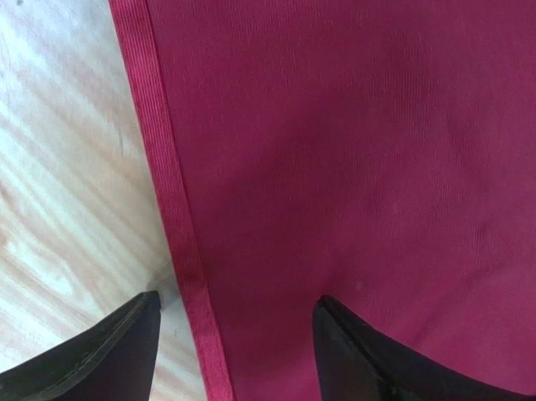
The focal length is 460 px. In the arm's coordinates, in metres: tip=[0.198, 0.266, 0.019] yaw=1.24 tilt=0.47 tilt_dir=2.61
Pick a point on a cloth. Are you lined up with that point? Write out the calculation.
Cloth: pixel (421, 152)
Spot straight below the gripper: (232, 299)
Error right in the image ≈ 0.058 m
Error up in the image ≈ 0.047 m
Image right, in the arm's axes = (cos(yaw), sin(yaw)) = (cos(1.24), sin(1.24)) = (0.325, 0.946)
Image up, in the arm's axes = (-sin(yaw), cos(yaw)) = (-0.946, 0.325)
Move = error right · image right + error up · image up = 0.058 · (0.325, 0.946) + 0.047 · (-0.946, 0.325) = (-0.026, 0.070) m
Goal = tip + move = (0.198, 0.266) + (-0.026, 0.070) = (0.172, 0.336) m
Length of the move = √((-0.026)² + 0.070²) = 0.075 m
Lined up (within 0.02 m)? 0.075 ≥ 0.02, so no
